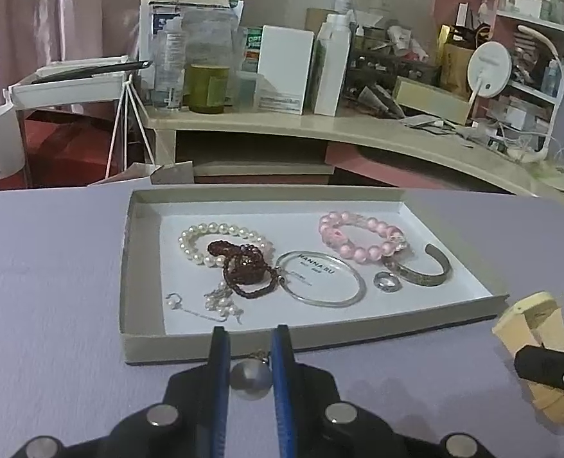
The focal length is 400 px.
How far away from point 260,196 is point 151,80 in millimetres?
486

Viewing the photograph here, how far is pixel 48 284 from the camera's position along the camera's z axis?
0.866 feet

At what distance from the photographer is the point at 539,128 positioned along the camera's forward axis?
0.900 m

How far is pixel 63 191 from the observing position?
39.3cm

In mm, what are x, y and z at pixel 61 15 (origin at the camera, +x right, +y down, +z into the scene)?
(-535, -541, 766)

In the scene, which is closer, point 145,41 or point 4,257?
point 4,257

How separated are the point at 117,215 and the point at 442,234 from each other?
326mm

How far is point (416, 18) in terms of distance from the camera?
111.3 cm

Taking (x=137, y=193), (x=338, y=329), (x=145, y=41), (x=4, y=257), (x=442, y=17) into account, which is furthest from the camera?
(x=442, y=17)

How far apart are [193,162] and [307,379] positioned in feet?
2.316

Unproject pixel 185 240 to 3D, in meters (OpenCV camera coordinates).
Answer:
(-0.082, 0.010, 0.331)

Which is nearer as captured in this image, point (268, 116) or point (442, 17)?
point (268, 116)

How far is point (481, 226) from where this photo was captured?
46.1cm

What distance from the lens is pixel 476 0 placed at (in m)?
1.136

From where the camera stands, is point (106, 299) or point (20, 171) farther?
point (20, 171)

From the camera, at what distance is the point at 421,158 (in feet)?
2.551

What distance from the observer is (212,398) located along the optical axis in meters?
0.080

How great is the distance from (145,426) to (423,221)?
390 millimetres

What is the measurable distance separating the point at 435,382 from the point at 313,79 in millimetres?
767

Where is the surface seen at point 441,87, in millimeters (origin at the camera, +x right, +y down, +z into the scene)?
(526, -463, 1158)

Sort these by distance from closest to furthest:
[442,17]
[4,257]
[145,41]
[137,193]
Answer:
[4,257] < [137,193] < [145,41] < [442,17]

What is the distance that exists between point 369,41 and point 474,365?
987 millimetres

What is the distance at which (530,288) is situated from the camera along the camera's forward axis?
13.95 inches
